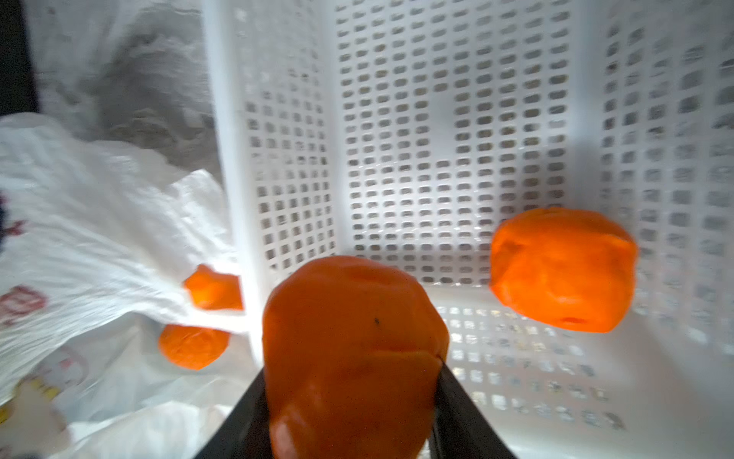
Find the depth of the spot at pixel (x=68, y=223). 18 cm.
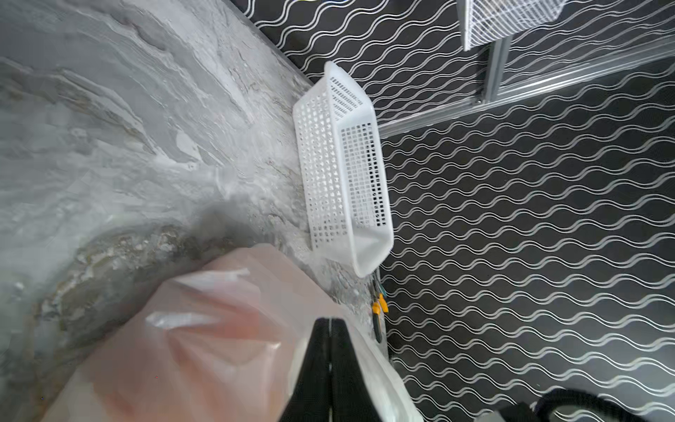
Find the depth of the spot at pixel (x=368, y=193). 61 cm.
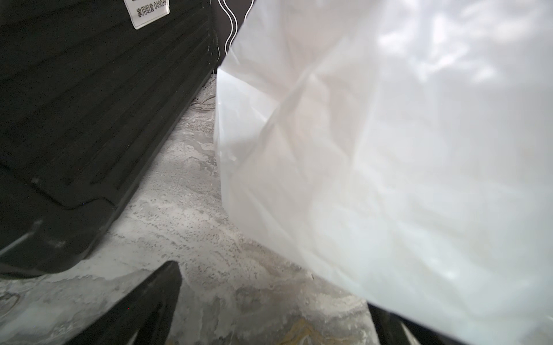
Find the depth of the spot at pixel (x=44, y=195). 11 cm.
